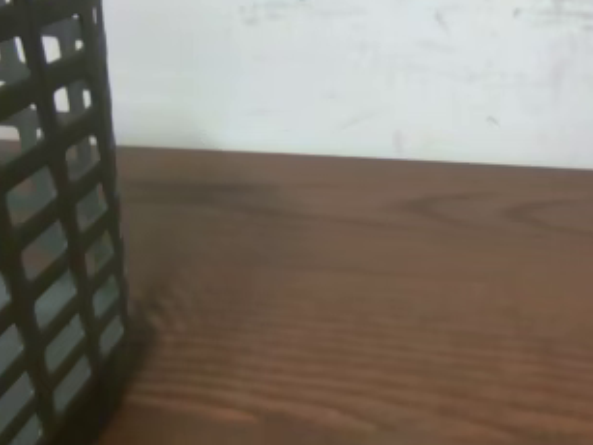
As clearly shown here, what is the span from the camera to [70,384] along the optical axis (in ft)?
0.994

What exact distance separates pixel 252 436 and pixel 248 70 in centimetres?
38.6

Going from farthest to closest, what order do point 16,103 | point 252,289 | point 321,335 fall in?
1. point 252,289
2. point 321,335
3. point 16,103

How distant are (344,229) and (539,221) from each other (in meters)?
0.161

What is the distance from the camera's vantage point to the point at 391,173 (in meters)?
0.590

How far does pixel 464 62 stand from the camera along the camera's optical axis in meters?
0.563

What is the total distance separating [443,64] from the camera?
0.568 m

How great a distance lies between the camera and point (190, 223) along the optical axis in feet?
1.732

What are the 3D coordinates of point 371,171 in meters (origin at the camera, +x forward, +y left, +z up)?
(0.597, -0.073, 0.048)

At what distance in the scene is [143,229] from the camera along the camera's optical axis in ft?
1.716

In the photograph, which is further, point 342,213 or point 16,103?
point 342,213

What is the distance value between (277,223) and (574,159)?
29.6cm

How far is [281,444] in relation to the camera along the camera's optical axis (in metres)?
0.316

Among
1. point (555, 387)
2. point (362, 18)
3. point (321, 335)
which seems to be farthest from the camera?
point (362, 18)

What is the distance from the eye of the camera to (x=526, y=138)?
0.580m

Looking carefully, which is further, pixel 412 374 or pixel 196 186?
pixel 196 186

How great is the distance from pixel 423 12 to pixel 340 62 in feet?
0.291

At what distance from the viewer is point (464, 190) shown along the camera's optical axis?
21.60 inches

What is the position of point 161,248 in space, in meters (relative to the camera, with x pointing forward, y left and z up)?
(0.496, 0.098, -0.020)

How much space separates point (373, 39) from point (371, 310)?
0.913ft

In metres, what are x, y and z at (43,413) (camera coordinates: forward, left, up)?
(0.272, 0.101, -0.078)

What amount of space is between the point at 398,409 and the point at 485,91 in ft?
1.148
